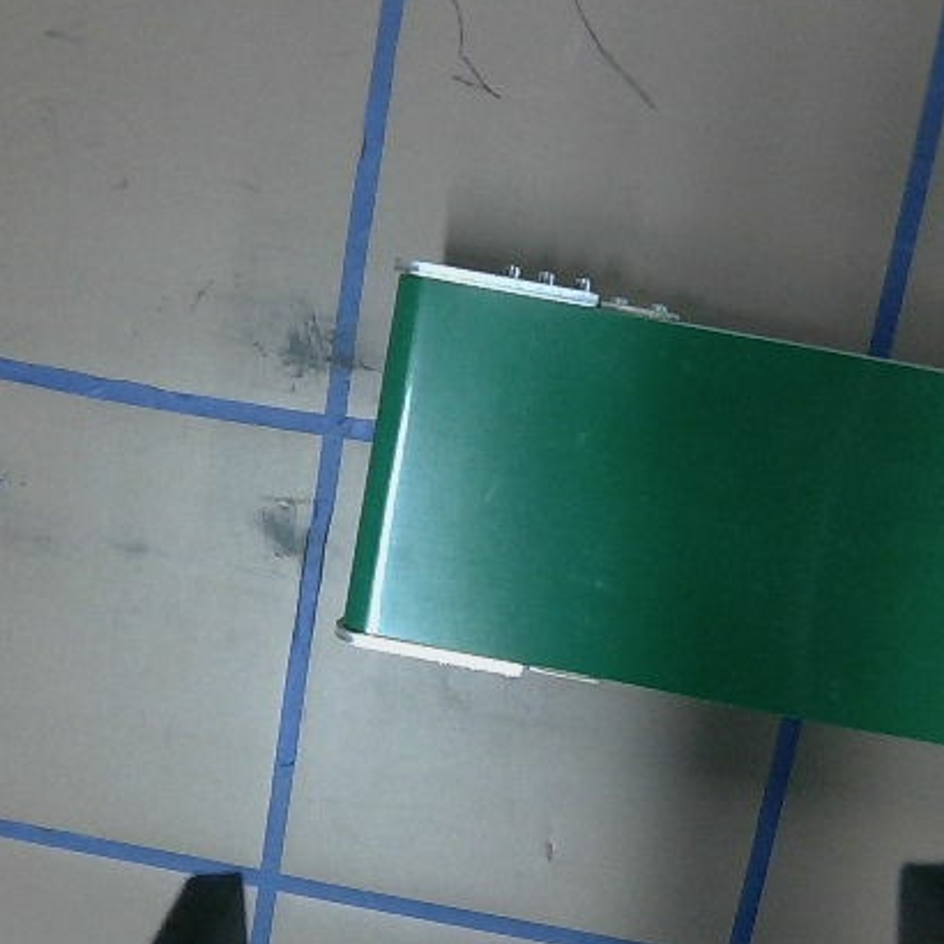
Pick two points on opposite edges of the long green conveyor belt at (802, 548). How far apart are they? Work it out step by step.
Real size: about 14.6 cm
Endpoints: (774, 710), (837, 355)
Size in the image = sqrt((837 - 774)^2 + (710 - 355)^2) = 361 px
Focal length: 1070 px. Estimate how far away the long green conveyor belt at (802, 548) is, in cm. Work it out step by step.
Depth = focal length * real size / size in the image = 1070 * 14.6 / 361 = 43.3 cm
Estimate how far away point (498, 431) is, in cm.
42.7
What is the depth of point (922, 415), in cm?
41.4
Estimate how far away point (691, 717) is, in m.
0.51
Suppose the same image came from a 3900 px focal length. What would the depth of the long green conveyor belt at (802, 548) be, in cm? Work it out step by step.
Depth = focal length * real size / size in the image = 3900 * 14.6 / 361 = 157.7 cm
